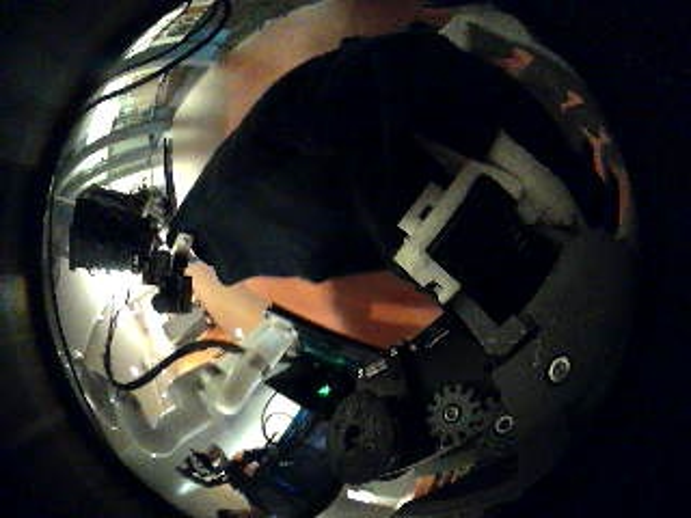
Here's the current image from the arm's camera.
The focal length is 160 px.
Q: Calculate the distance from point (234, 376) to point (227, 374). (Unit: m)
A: Somewhere around 0.025 m.
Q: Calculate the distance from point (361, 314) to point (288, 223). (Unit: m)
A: Somewhere around 0.179 m.
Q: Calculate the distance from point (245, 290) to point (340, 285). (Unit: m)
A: Somewhere around 2.294 m.
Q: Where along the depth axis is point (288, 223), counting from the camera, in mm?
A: Looks like 211 mm.
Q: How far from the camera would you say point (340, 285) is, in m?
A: Close to 0.251 m.
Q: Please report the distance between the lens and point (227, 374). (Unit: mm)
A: Around 325 mm.
